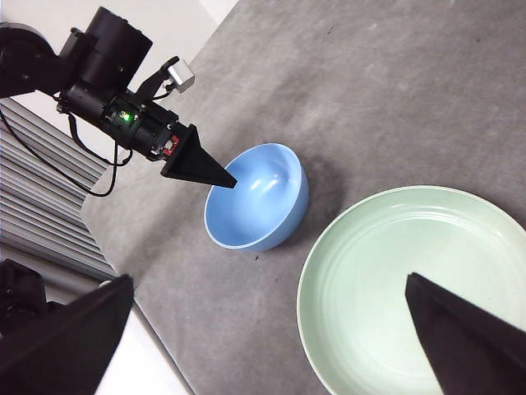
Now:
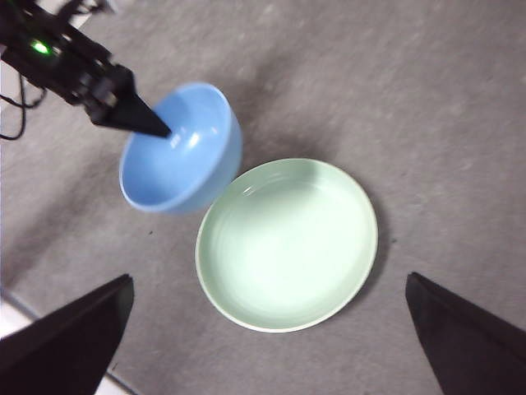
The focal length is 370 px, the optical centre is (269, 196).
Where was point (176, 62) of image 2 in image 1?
[297, 60]
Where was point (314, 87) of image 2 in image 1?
[467, 81]
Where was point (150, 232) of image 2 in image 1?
[256, 257]
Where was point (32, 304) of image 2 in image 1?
[149, 317]
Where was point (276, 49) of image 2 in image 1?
[416, 34]
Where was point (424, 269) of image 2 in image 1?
out of view
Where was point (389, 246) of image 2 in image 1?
out of view
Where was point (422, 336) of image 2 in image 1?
on the gripper
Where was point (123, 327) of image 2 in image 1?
on the gripper
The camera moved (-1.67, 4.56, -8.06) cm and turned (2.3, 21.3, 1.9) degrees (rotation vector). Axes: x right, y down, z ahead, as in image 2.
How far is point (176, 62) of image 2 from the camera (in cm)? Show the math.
Match in image 1: (297, 60)
Lens distortion: small
Corrected for the turn = (297, 60) rotated by (-2.3, -21.3, -1.9) degrees = (152, 73)
Parallax in x = 152 - 176 = -24 px
Pixels from centre = 152 - 269 = -117 px
Depth = (focal length * move right - pixels from centre * move ahead) / parallax = (370 * (-1.67) - (-117) * (-8.06)) / (-24) = (-617.9 - 943.02) / (-24) = -1560.92 / (-24) = 65.0 cm
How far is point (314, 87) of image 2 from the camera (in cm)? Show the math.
Match in image 1: (467, 81)
Lens distortion: small
Corrected for the turn = (467, 81) rotated by (-2.3, -21.3, -1.9) degrees = (309, 105)
Parallax in y = 105 - 87 = 18 px
Pixels from centre = 105 - 196 = -91 px
Depth = (focal length * move down - pixels from centre * move ahead) / parallax = (370 * 4.56 - (-91) * (-8.06)) / 18 = (1687.2 - 733.46) / 18 = 953.74 / 18 = 53.0 cm
